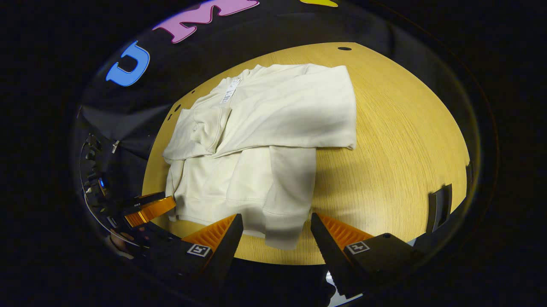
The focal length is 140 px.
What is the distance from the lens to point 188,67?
414mm

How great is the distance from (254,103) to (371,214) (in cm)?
30.1

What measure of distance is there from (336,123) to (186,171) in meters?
0.335

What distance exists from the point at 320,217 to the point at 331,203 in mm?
34

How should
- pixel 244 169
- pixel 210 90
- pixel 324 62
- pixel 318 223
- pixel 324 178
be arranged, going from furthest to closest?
pixel 210 90 > pixel 324 62 > pixel 244 169 > pixel 324 178 > pixel 318 223

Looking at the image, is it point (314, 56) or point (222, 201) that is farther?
point (314, 56)

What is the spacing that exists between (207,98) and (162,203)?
400 millimetres

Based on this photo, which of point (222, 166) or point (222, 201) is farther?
point (222, 166)

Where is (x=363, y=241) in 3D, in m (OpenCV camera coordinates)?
(0.063, 0.068, 0.064)

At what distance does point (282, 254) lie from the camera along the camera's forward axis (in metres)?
0.142

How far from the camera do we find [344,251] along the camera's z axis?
0.202ft

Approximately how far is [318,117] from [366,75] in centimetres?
21.9

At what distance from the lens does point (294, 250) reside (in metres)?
0.139

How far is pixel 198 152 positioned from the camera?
27.1 cm

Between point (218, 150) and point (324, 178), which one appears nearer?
point (324, 178)

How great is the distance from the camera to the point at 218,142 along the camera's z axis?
0.885 ft

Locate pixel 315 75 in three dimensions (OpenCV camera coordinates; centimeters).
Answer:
(8.6, -19.4, 23.2)

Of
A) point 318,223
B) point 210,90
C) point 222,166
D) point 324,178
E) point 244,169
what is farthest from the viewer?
point 210,90

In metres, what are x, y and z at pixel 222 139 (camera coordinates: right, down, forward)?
(-0.106, -0.041, 0.268)

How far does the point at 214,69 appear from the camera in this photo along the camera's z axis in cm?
50.9

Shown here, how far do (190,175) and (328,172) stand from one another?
277 mm

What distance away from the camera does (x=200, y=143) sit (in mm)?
264

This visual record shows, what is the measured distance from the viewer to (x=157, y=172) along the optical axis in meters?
0.380
